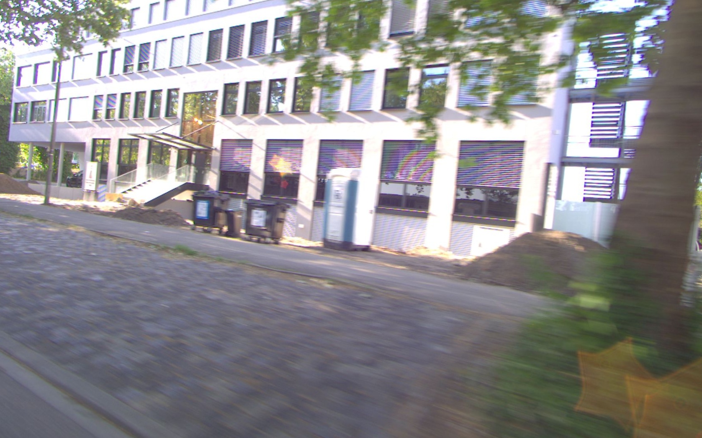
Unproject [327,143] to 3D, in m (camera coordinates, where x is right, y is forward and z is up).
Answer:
(-1.18, 21.06, 3.72)

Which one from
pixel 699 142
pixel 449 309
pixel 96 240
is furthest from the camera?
pixel 96 240

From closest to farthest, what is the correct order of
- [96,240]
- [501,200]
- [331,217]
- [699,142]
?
[699,142] → [96,240] → [331,217] → [501,200]

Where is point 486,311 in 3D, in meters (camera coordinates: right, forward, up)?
(1.99, 6.14, -1.32)

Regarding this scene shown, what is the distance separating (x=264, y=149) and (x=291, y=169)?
9.25 feet

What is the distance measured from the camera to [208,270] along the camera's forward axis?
7.56 meters

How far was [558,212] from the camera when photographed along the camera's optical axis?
17.8 m

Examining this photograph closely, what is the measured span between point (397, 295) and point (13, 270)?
5.97 m

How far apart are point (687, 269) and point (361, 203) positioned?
8.97 m

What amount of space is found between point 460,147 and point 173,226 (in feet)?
39.0

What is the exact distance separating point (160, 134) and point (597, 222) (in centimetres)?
2233

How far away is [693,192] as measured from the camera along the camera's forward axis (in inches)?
122

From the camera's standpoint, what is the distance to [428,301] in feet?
21.2

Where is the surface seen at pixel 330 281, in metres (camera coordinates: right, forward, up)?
(-0.37, 7.17, -1.05)

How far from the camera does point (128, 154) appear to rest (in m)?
31.3

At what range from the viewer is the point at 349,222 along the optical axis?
11550 mm

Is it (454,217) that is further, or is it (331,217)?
(454,217)

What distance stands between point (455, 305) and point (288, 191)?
16.8 m

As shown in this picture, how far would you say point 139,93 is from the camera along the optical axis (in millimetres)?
29610

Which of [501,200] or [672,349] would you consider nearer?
[672,349]

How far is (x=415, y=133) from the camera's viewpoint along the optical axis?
27.0ft

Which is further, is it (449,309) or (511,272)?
(511,272)

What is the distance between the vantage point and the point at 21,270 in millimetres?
6265
